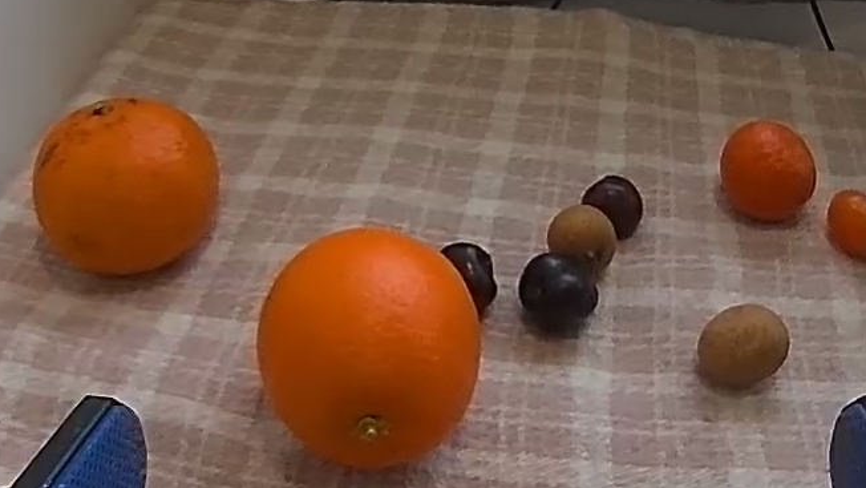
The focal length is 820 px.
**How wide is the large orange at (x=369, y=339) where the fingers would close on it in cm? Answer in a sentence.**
My estimate is 6.0 cm.

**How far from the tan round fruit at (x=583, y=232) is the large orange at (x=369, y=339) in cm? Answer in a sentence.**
It's about 11.3 cm.

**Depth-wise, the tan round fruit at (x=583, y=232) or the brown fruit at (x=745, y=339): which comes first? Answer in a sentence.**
The brown fruit is closest.

